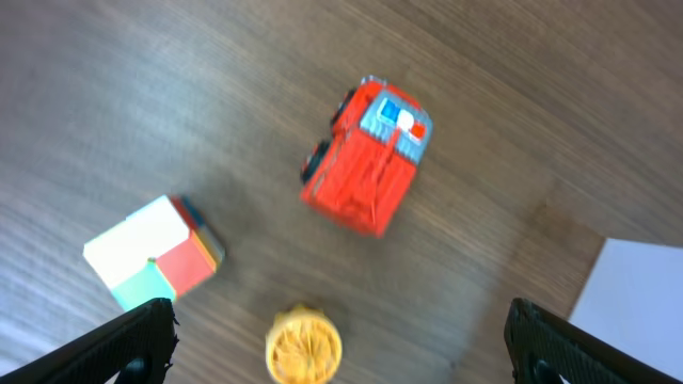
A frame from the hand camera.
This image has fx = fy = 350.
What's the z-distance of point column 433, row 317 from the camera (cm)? 27.5 cm
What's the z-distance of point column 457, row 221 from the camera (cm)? 27.9 cm
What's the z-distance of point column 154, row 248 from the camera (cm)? 18.3 cm
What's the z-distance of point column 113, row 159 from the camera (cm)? 22.4 cm
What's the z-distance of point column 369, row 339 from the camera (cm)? 26.3 cm
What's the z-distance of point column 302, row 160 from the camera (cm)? 25.2 cm
